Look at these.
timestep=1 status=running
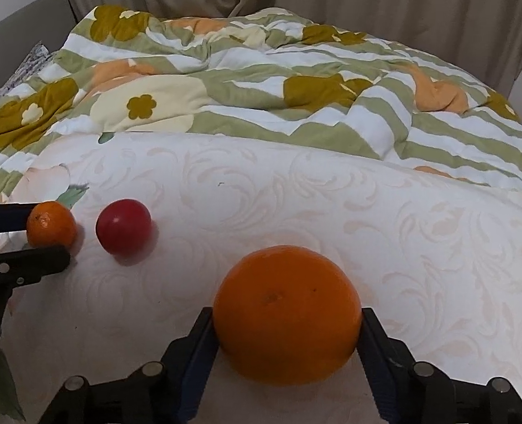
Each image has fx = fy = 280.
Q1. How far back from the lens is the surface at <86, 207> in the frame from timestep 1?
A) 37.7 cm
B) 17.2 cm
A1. B) 17.2 cm

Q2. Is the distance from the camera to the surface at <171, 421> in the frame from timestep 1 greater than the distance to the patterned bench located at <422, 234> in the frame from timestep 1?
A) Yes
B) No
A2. B) No

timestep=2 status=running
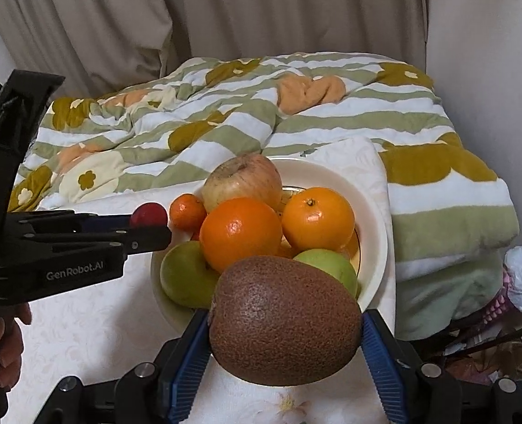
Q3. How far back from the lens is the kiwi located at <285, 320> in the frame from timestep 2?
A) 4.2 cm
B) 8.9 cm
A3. B) 8.9 cm

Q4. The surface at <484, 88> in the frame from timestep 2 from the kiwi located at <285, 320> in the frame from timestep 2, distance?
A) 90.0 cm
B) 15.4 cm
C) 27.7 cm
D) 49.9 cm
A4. A) 90.0 cm

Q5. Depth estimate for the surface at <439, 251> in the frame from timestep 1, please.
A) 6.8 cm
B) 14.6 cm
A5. B) 14.6 cm

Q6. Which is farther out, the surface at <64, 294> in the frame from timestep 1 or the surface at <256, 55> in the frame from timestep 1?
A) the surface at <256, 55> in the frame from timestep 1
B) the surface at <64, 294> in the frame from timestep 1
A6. A) the surface at <256, 55> in the frame from timestep 1

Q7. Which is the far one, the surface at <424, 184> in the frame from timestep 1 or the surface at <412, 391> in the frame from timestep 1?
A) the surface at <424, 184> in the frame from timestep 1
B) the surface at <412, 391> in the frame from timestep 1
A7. A) the surface at <424, 184> in the frame from timestep 1

